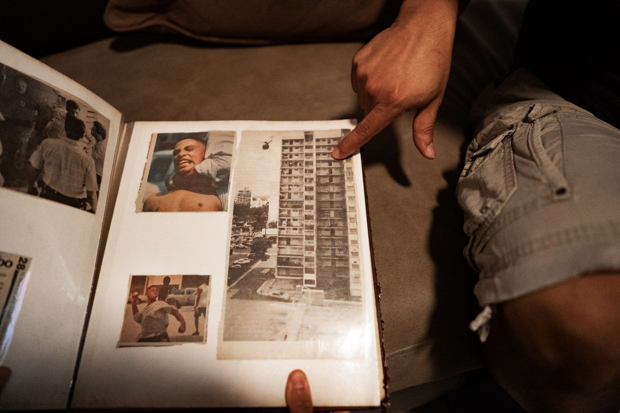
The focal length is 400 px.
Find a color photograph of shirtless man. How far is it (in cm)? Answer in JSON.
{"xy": [188, 173], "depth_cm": 41.6}
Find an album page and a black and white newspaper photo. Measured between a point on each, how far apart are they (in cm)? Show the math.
Album page: pixel (235, 271), depth ≈ 37.0 cm
Black and white newspaper photo: pixel (293, 241), depth ≈ 38.6 cm
Gap in the image plane ≈ 6.0 cm
Depth gap = 38.6 - 37.0 = 1.6 cm
Total distance = √(gap in the image plane² + depth gap²) = √(6.0² + 1.6²) = 6.2 cm
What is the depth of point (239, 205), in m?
0.40
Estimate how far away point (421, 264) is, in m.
0.41
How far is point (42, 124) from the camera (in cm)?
35.9
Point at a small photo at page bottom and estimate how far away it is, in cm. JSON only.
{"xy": [165, 310], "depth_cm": 35.5}
